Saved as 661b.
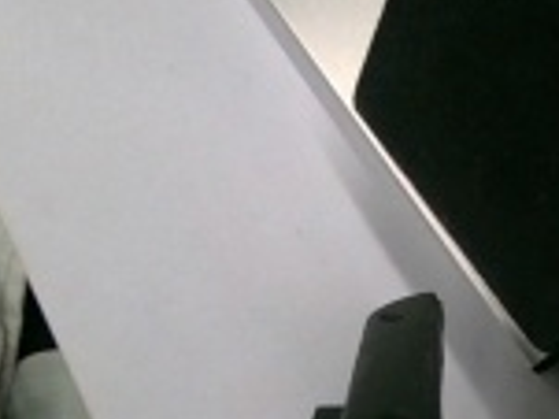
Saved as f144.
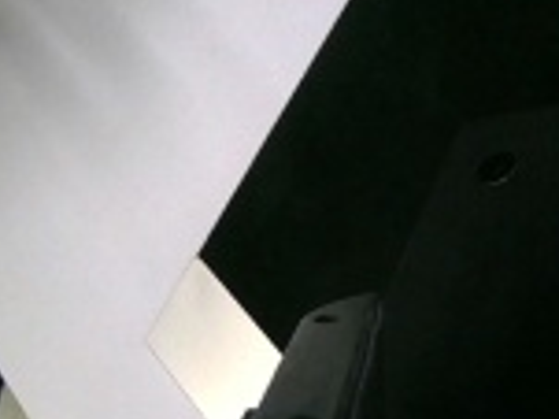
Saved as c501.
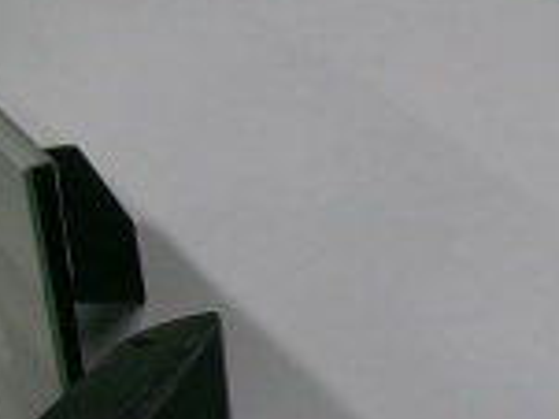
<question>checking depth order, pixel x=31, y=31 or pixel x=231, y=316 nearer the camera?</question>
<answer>That would be pixel x=231, y=316.</answer>
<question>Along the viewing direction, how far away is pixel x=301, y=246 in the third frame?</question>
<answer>Close to 34.7 cm.</answer>
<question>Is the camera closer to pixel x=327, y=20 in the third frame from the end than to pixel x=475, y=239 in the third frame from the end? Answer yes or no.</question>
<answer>No.</answer>
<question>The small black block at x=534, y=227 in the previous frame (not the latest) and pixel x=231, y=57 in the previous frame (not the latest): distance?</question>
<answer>About 11.0 cm apart.</answer>
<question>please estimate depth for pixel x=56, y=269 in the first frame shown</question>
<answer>Somewhere near 15.8 cm.</answer>
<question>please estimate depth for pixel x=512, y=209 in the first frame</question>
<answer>Roughly 10.0 cm.</answer>
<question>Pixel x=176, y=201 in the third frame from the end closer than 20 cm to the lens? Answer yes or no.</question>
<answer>Yes.</answer>
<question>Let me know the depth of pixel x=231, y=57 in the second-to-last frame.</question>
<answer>Somewhere near 20.2 cm.</answer>
